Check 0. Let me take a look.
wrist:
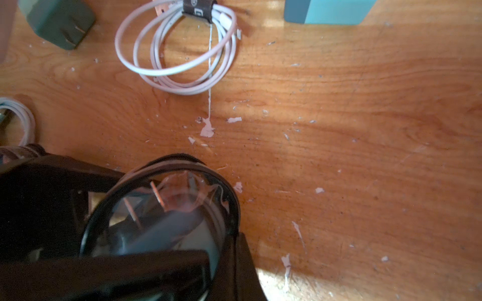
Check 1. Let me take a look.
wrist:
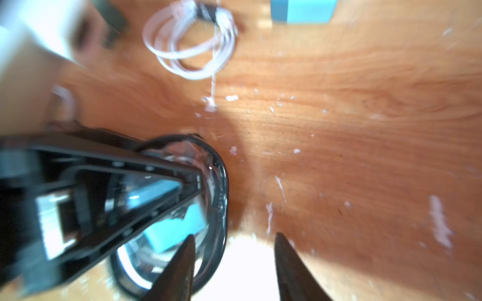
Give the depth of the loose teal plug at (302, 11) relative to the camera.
0.124 meters
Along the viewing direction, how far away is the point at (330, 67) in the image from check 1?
0.134 meters
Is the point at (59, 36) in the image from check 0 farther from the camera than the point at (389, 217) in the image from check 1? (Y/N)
Y
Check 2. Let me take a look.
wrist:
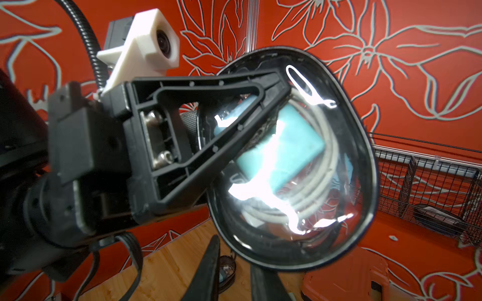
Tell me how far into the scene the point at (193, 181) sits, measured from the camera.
0.081 meters
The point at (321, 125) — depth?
0.085 meters
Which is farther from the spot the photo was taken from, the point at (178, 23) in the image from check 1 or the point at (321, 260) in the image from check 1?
The point at (178, 23) in the image from check 1
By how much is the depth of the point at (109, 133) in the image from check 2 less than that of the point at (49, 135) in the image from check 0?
0.079 meters
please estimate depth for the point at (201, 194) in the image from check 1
0.128 meters
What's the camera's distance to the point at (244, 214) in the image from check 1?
0.139 meters
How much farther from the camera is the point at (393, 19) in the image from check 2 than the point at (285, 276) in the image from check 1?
0.378 meters
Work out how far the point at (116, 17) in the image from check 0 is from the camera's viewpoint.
0.151 meters
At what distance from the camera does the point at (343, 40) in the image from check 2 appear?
0.538 meters
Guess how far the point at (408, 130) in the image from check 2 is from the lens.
0.473 meters
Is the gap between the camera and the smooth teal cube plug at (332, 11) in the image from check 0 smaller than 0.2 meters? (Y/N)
Y
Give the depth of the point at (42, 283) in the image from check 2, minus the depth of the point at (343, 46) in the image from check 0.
0.328 meters
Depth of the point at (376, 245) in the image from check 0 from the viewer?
0.098 meters
